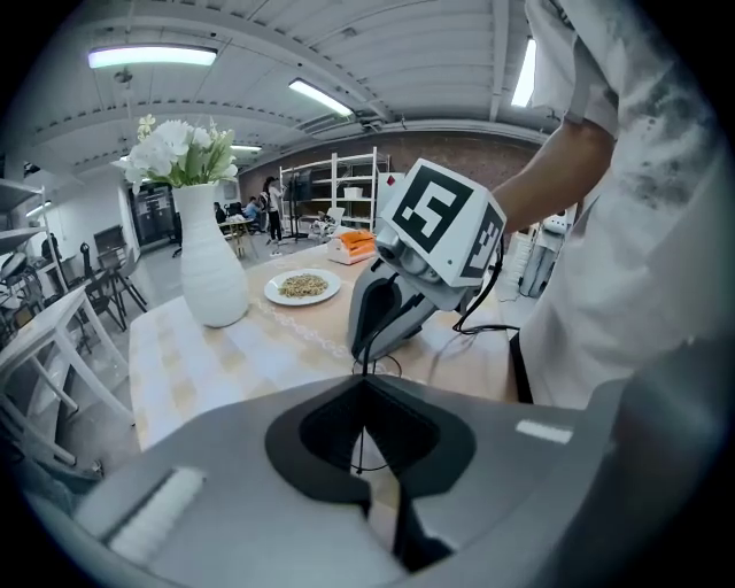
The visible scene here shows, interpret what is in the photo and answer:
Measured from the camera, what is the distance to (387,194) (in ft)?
9.95

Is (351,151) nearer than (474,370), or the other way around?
(474,370)

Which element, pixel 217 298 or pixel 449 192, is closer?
pixel 449 192

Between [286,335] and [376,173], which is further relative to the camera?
[376,173]

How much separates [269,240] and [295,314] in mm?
4272

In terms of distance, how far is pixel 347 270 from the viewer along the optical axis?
44.5cm

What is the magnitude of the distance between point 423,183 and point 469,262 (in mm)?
69

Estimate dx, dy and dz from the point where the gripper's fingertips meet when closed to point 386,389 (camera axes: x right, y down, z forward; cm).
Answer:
(0.6, 0.2, -2.2)

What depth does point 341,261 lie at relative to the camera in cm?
48.4

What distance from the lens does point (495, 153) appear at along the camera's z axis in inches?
88.33

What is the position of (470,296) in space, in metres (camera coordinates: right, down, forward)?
(0.100, 0.006, 0.142)

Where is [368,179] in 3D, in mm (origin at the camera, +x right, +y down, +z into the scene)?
(156, -2318, 3243)

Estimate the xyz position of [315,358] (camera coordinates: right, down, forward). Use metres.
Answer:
(-0.055, 0.083, 0.196)

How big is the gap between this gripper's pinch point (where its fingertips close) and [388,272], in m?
0.10

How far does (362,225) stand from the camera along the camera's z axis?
11.710 feet

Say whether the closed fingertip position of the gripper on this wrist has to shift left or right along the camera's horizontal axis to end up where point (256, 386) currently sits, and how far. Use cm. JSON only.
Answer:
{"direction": "left", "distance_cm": 11.9}

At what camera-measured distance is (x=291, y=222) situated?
3.97 m

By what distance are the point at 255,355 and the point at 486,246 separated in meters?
0.27

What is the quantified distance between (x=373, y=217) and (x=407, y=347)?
3532 mm

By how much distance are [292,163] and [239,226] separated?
9.593 feet

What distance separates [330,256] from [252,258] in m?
3.16

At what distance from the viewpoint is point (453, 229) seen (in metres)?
0.10

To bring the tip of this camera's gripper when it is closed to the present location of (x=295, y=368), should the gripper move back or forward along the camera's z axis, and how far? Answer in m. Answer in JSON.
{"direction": "forward", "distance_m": 0.071}

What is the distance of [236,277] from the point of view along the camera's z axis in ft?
0.73

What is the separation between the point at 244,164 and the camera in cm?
443.4

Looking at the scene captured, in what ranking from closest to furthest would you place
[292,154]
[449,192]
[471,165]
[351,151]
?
1. [449,192]
2. [471,165]
3. [351,151]
4. [292,154]

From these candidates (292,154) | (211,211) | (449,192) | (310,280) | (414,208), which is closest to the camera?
(449,192)
